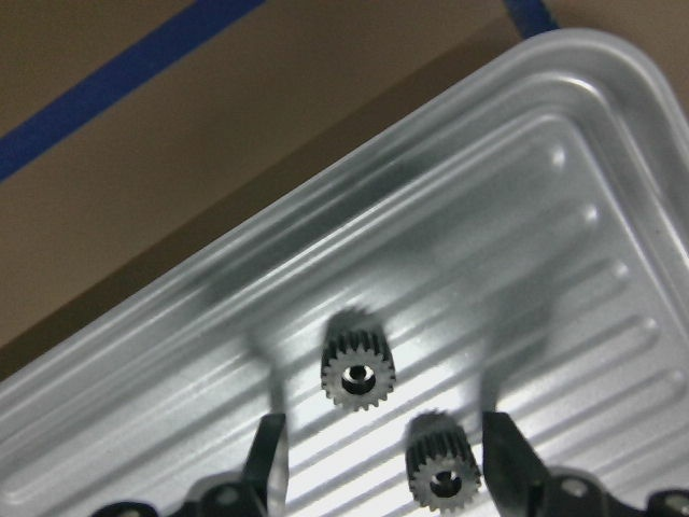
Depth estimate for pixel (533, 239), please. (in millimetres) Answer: 139 mm
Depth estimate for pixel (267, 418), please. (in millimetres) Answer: 149 mm
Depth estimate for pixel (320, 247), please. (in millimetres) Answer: 141 mm
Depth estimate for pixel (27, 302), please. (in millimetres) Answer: 149 mm
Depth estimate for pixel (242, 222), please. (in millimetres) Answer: 134 mm
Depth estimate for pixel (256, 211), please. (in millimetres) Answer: 142 mm
